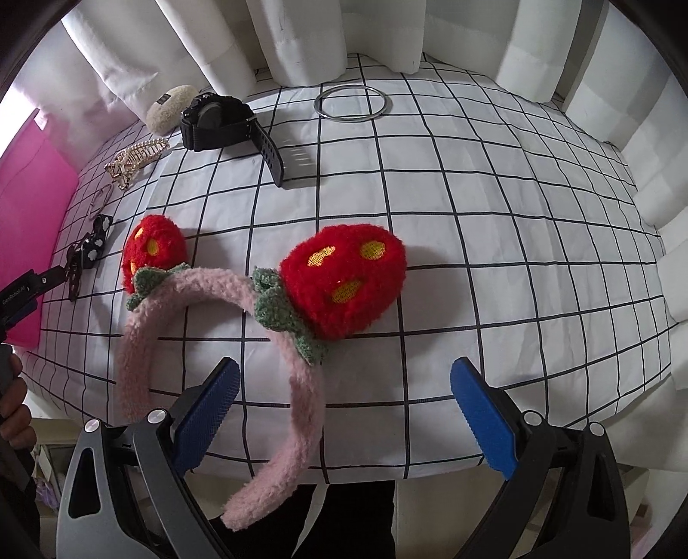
Which is at less depth: the spot at pixel column 493, row 234 or the spot at pixel column 445, row 126?

The spot at pixel column 493, row 234.

What's the distance from my viewpoint to the spot at pixel column 436, row 94? Answer in centimetres.

21.5 cm.

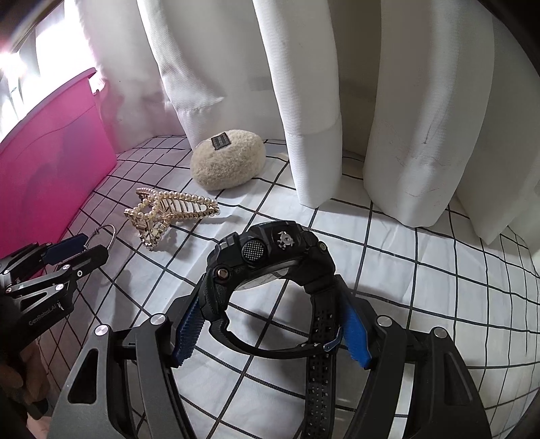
Which is at less depth: the spot at pixel column 181, row 164 or the spot at pixel column 258, row 305?

The spot at pixel column 258, row 305.

What's the distance from my viewpoint to the spot at pixel column 298, row 274? Answer in centimetres.

10.3 cm.

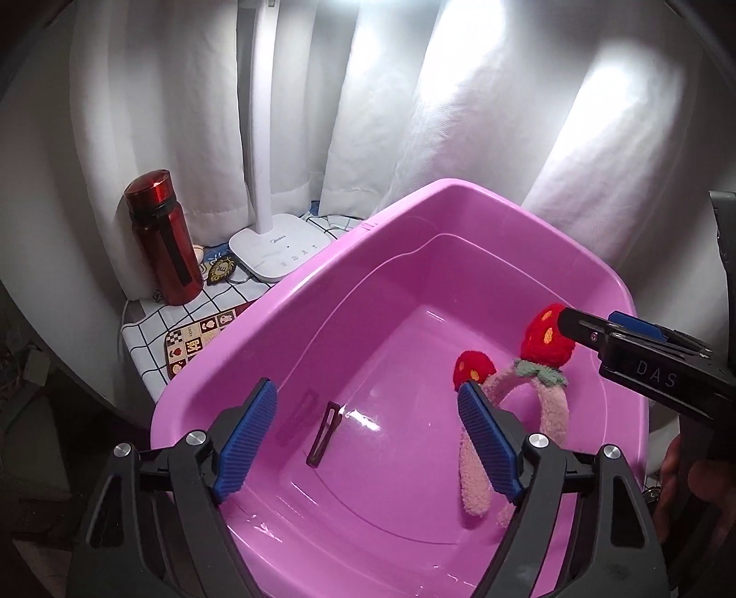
Which is at less depth: the spot at pixel column 255, row 173 or the spot at pixel column 343, row 202?

The spot at pixel column 255, row 173.

What's the distance from my viewpoint to the spot at pixel column 165, row 233? Answer in centimetres.

26.4 cm.

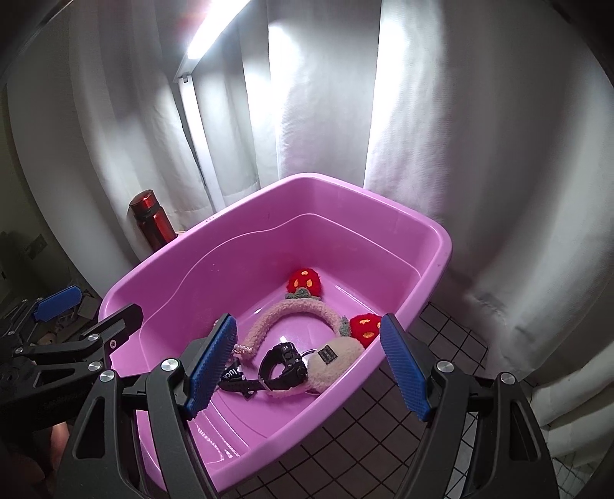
Which is at less depth: the spot at pixel column 276, row 87 or the spot at pixel column 181, row 227?

The spot at pixel column 276, row 87.

What's the distance from my viewpoint to the spot at pixel column 284, row 250? Answer in centimetres.

39.2 cm.

